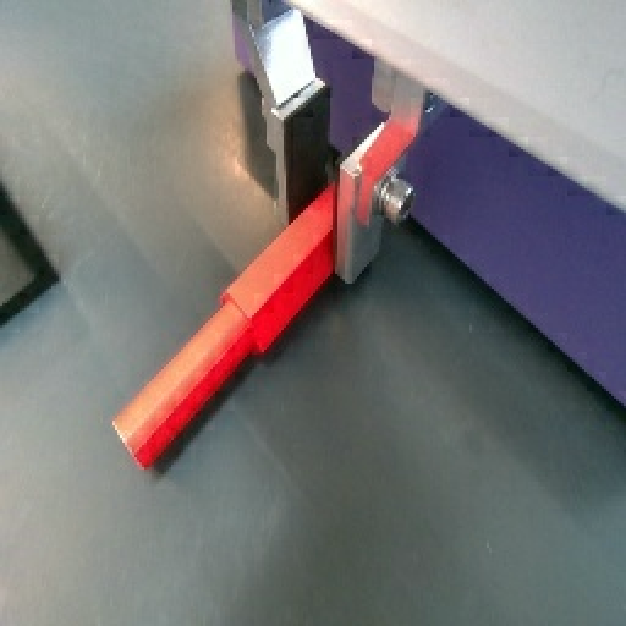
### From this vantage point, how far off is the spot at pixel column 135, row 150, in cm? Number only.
17.9

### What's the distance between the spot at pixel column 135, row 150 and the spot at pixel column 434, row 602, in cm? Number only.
18.1

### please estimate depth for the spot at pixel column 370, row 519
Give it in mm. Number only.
116

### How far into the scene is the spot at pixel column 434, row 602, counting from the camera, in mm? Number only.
107

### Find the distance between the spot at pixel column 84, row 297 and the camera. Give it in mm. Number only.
145

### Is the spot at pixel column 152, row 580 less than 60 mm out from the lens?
Nope.

